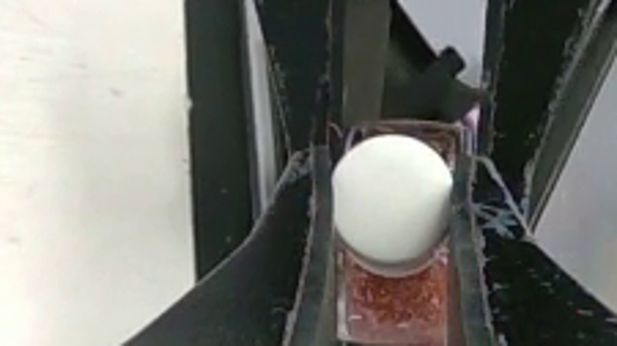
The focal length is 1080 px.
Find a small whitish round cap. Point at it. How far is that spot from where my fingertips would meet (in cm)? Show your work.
Where the fingertips would meet: pixel (401, 179), depth ≈ 14.9 cm
Small whitish round cap: pixel (390, 182), depth ≈ 12.9 cm
Forward = object depth - fingertip depth = 12.9 - 14.9 = -2.0 cm
Right of the fingertips ≈ -0.1 cm
Down from the fingertips ≈ -0.2 cm
Straight-line distance = √(forward² + right² + down²) = √((-2.0)² + (-0.1)² + (-0.2)²) = 2.0 cm
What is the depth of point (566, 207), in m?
0.68
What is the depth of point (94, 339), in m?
0.52
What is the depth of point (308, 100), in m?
0.18
